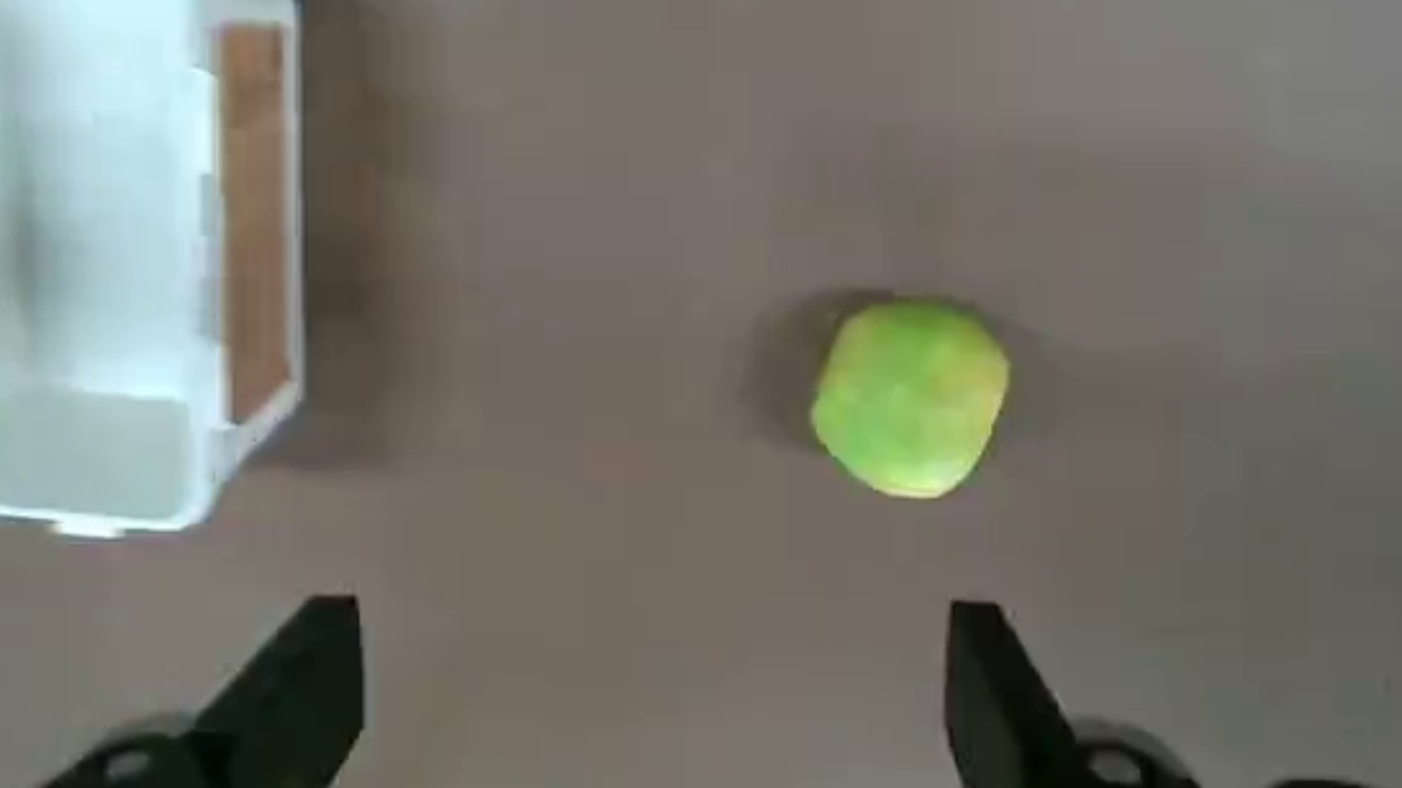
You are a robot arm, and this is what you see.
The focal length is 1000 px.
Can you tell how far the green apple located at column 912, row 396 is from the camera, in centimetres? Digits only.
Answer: 39.2
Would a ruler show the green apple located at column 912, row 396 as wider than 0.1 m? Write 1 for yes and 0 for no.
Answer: 0
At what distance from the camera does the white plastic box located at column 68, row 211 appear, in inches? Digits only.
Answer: 17.8
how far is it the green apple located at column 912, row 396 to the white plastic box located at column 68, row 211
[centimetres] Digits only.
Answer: 38.6
